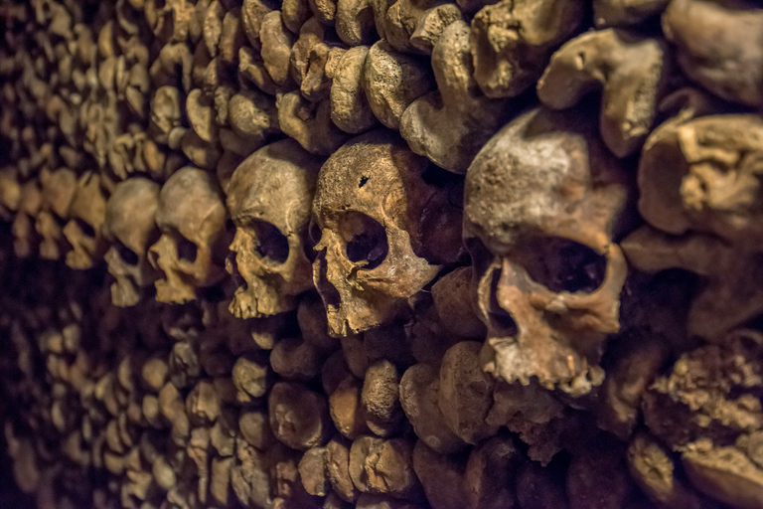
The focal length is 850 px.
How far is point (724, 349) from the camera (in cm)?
41.8
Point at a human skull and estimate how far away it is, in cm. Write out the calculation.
Location: (545, 249)
Edges: (543, 109), (549, 388)
Size in pixels = √((549 − 543)² + (388 − 109)²) = 279 px
Physical size ≈ 14.4 cm
Depth = focal length × physical size / size in pixels = 850 × 14.4 / 279 = 43.9 cm
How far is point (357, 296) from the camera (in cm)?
53.7
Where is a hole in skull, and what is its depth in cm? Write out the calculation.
Location: (562, 263)
Edges: (518, 251), (604, 276)
Size in pixels = √((604 − 518)² + (276 − 251)²) = 90 px
Physical size ≈ 4.9 cm
Depth = focal length × physical size / size in pixels = 850 × 4.9 / 90 = 46.3 cm
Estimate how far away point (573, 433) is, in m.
0.494
